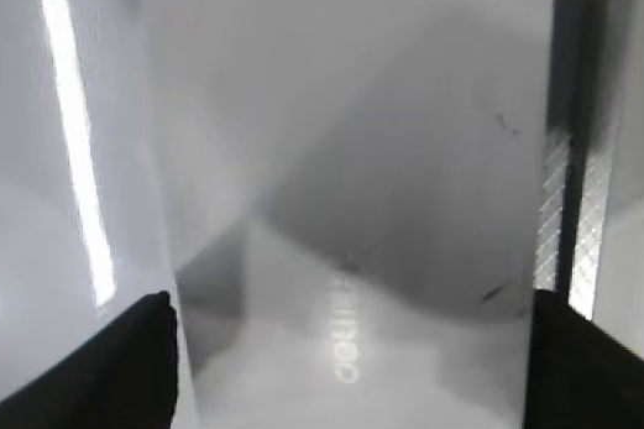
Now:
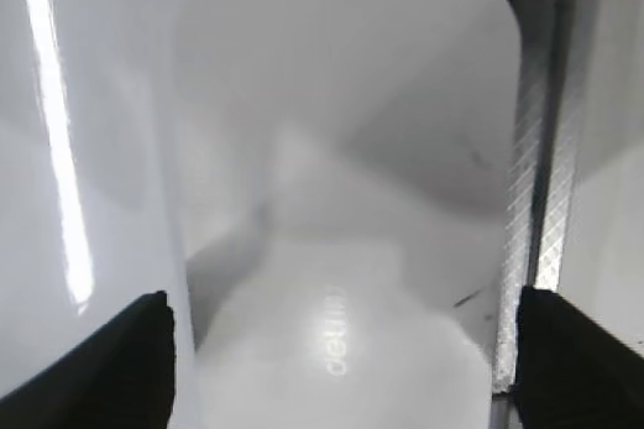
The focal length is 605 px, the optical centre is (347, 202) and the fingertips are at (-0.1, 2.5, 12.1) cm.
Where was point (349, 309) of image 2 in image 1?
[359, 307]
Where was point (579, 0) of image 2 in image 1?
out of view
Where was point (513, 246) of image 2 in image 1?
[547, 232]
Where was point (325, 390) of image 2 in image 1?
[335, 398]
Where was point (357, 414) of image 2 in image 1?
[371, 426]
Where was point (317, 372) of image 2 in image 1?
[325, 379]
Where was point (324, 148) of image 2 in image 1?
[323, 125]
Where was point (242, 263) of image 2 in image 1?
[238, 269]
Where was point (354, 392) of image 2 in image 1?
[367, 401]
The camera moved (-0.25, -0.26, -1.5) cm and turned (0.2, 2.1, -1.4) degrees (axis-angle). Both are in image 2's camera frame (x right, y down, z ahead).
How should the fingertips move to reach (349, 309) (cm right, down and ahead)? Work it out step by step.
Match in image 1: (359, 307)
Lens distortion: small
Corrected for the turn = (359, 307) rotated by (-0.2, -2.1, 1.4) degrees = (334, 309)
Disparity in x = 334 - 349 = -15 px
Pixels from centre = 334 - 347 = -13 px
Depth = (focal length × move right - pixels from centre × move ahead) / disparity = (605 × (-0.25) - (-13) × (-1.5)) / (-15) = (-151.25 - 19.5) / (-15) = -170.75 / (-15) = 11.4 cm
Right of the camera = (x - centre x) × depth / focal length = (349 - 347) × 11.4 / 605 = 0.0 cm
Down from the camera = (y - centre y) × depth / focal length = (309 - 202) × 11.4 / 605 = 2.0 cm
Offset = (right, down, depth) - fingertips = (0.0, 2.0, 11.4) - (-0.1, 2.5, 12.1) = (0.1, -0.5, -0.7) cm
Would the fingertips close on that exact spot? yes
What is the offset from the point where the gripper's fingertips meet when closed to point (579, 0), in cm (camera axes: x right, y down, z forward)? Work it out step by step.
Match in image 1: out of view, so can't triangulate
Depth ≈ 12.7 cm
Right of the camera = (x - centre x) × depth / focal length = (579 - 347) × 12.7 / 605 = 4.9 cm
Down from the camera = (y - centre y) × depth / focal length = (0 - 202) × 12.7 / 605 = -4.2 cm
Offset = (right, down, depth) - fingertips = (4.9, -4.2, 12.7) - (-0.1, 2.5, 12.1) = (5.0, -6.7, 0.6) cm
Would the fingertips close on that exact spot? no
